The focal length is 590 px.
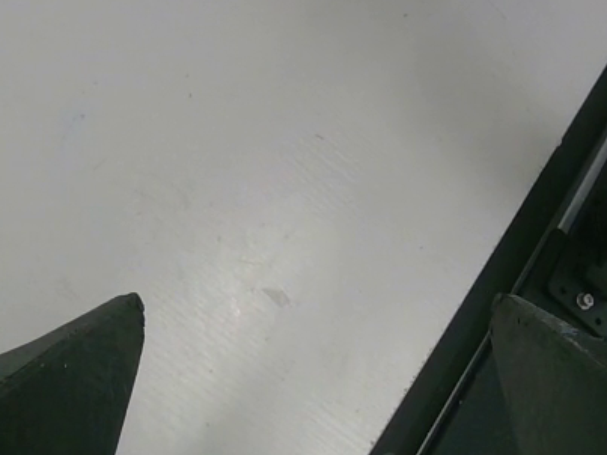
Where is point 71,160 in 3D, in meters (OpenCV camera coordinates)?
(-0.154, -0.044, 0.398)

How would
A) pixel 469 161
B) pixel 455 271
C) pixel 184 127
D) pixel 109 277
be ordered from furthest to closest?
pixel 469 161, pixel 455 271, pixel 184 127, pixel 109 277

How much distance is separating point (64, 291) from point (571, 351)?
335 millimetres

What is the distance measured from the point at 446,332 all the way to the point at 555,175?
0.188 metres

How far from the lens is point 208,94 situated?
44.3cm

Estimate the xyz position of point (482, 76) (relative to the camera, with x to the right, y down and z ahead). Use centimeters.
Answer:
(16.2, -13.6, 52.9)

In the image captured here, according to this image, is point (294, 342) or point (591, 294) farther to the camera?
point (591, 294)

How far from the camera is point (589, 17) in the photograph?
59.7 cm

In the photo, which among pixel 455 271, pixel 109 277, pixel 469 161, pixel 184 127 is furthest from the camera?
pixel 469 161

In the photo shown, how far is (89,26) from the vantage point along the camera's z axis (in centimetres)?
43.1

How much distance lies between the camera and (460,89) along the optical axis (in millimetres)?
517

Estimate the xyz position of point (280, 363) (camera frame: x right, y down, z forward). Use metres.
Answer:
(-0.015, 0.092, 0.400)

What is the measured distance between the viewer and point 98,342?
0.121 m

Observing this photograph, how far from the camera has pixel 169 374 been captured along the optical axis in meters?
0.377

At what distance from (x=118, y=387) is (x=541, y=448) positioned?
0.090 metres

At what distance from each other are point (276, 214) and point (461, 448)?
21.5 cm

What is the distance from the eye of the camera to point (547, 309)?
470 millimetres

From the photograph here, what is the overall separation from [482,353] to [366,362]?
0.098 meters

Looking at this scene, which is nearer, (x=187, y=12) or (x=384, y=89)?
(x=187, y=12)

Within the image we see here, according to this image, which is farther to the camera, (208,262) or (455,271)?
(455,271)

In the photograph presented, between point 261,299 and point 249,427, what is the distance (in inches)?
3.34

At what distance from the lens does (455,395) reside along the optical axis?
43.2cm

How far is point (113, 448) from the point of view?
130 millimetres
